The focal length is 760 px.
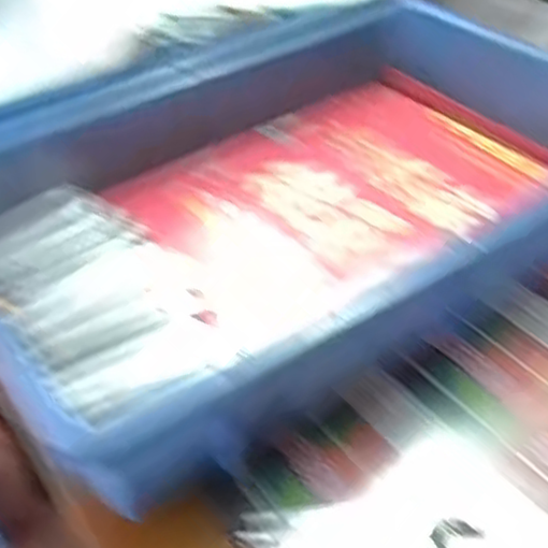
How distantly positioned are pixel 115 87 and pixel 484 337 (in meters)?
0.310

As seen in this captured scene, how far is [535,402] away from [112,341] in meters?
0.236

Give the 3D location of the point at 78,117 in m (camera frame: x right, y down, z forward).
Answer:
(-0.136, -0.109, 0.536)

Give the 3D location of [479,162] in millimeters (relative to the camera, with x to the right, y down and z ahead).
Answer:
(163, -88, 599)

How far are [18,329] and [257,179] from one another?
0.221 m

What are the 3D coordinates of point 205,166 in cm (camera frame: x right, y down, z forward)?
(-5.3, -8.4, 59.9)

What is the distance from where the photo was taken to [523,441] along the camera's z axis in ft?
1.245

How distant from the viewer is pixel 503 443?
14.87 inches

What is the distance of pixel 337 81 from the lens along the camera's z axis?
2.075ft

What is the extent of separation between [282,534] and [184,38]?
422mm

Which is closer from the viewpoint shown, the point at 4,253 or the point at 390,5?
the point at 4,253

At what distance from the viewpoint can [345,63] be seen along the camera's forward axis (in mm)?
627

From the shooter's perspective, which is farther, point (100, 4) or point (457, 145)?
point (100, 4)

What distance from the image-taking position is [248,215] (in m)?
0.538

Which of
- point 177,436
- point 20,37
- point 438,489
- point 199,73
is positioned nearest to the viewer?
point 177,436

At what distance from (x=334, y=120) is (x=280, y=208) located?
0.416ft

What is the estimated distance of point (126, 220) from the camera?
538mm

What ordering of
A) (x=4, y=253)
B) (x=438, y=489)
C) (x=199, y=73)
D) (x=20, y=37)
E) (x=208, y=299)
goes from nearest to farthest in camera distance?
(x=438, y=489) < (x=208, y=299) < (x=4, y=253) < (x=199, y=73) < (x=20, y=37)

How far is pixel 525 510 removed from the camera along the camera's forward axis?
0.349m

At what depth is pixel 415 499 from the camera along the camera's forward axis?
35.5 centimetres

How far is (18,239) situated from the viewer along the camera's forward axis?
518 millimetres

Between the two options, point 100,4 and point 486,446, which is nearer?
point 486,446

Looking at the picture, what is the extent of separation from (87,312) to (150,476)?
0.497 ft
